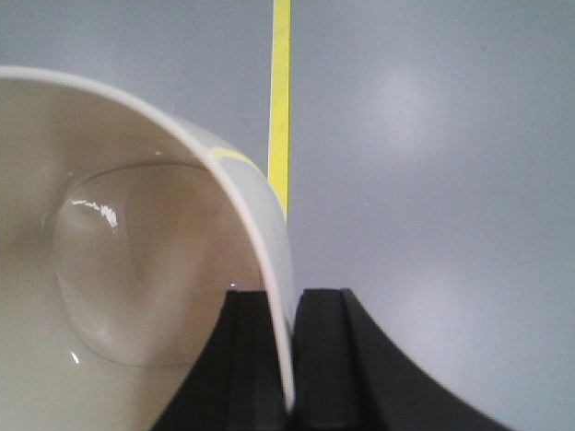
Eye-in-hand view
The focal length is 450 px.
Between point (131, 192) and point (498, 378), the greater distance from the camera belongs to point (498, 378).
Looking at the white bin at (122, 269) and point (185, 52), the camera sits closer to the white bin at (122, 269).
Of point (266, 309) and point (239, 54), the camera is closer to point (266, 309).
The additional distance from the camera to point (71, 17), beyond point (314, 195), is 347 mm.
The distance separating the white bin at (122, 269) and point (498, 378) is roughly 1044 mm.
